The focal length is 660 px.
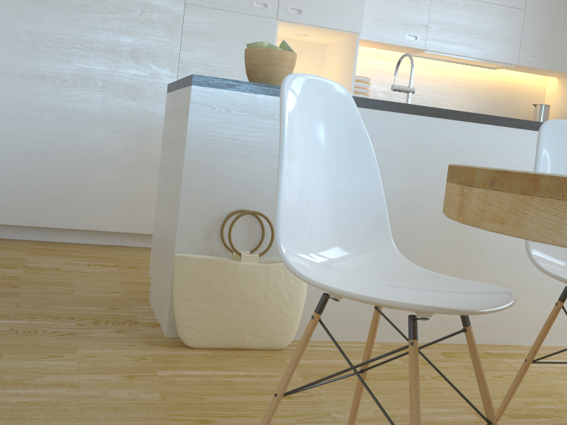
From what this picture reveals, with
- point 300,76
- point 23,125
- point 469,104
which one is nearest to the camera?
point 300,76

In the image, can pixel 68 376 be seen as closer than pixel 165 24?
Yes

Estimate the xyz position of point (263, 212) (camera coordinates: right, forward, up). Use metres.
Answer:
(-0.07, 2.44, 0.00)

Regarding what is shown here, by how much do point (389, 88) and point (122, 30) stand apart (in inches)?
86.5

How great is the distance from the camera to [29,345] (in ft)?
6.98

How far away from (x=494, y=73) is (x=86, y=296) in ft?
13.0

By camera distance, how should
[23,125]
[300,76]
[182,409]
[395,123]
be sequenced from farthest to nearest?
1. [23,125]
2. [395,123]
3. [182,409]
4. [300,76]

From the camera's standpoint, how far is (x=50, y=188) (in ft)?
12.8

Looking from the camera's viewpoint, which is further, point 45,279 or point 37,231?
point 37,231

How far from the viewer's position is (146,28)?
3.95 meters

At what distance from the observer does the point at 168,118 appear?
275cm

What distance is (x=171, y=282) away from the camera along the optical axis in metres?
2.36

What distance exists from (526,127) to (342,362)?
49.5 inches

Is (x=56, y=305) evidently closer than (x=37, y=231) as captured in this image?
Yes

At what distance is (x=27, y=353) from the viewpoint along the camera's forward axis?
2.05 meters

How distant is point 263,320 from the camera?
234 centimetres

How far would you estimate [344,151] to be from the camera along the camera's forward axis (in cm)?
159

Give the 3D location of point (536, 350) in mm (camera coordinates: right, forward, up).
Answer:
(702, 1876, -382)

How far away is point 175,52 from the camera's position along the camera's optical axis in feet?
13.2

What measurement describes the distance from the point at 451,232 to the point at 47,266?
1980mm

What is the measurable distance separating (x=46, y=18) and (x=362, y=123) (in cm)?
281

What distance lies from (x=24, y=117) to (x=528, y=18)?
3713 millimetres

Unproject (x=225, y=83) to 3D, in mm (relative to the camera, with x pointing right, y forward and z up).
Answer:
(-206, 2333, 462)
